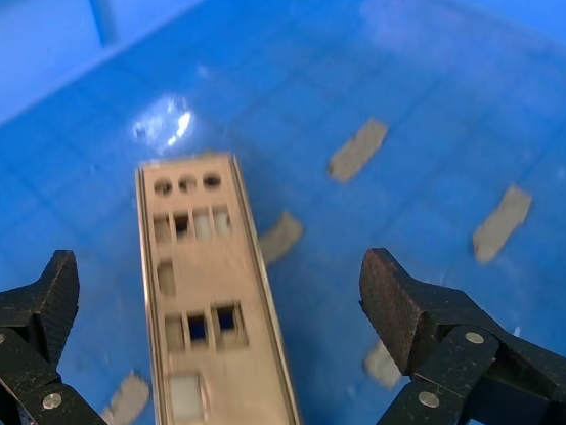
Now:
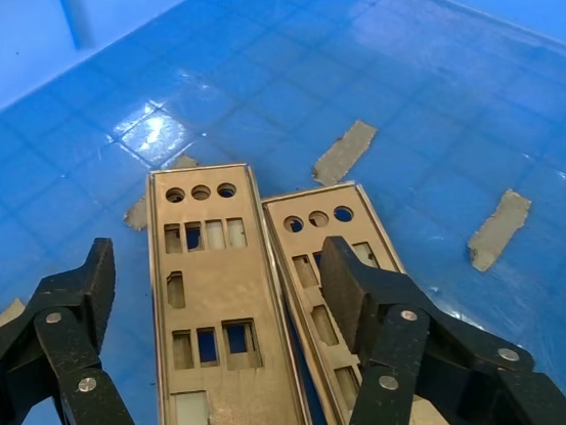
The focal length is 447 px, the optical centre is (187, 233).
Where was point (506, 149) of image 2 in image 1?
[510, 148]
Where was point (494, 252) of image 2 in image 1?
[497, 244]
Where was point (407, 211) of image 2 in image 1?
[416, 205]
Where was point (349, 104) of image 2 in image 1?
[362, 103]
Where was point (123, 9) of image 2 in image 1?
[146, 7]
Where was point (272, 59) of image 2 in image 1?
[289, 58]
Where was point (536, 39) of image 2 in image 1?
[543, 42]
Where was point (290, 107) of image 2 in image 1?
[306, 104]
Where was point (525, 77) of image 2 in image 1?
[531, 79]
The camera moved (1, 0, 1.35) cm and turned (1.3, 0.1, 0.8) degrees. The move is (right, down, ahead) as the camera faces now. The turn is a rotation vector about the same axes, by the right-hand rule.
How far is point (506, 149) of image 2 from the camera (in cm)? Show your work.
Same point in image 1: (510, 148)
Lens distortion: small
Corrected for the turn = (510, 148) rotated by (-1.3, -0.1, -0.8) degrees = (506, 154)
Parallax in y = 154 - 149 = 5 px, too small to triangulate
Depth by eye ≈ 20.3 cm
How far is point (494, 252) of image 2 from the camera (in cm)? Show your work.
Same point in image 1: (497, 244)
Lens distortion: small
Corrected for the turn = (497, 244) rotated by (-1.3, -0.1, -0.8) degrees = (496, 250)
Parallax in x = 496 - 494 = 2 px, too small to triangulate
Depth by eye ≈ 17.5 cm
